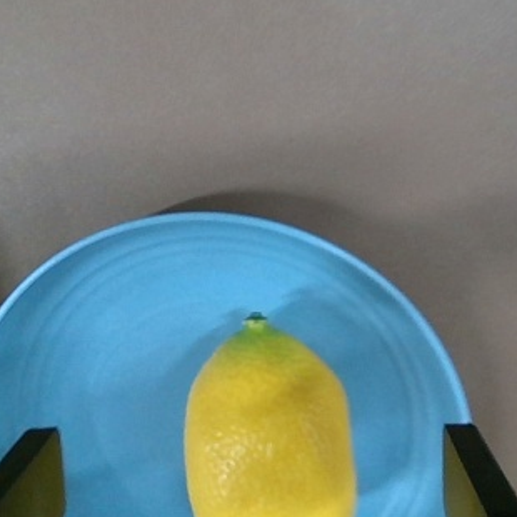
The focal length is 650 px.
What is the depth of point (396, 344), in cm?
24.0
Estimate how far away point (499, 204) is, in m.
0.24
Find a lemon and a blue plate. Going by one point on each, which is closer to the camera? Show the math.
Lemon: pixel (269, 464), depth ≈ 20.0 cm
Blue plate: pixel (94, 347), depth ≈ 24.9 cm
Comparison: 20.0 < 24.9
Closer: lemon
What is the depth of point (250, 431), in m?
0.20
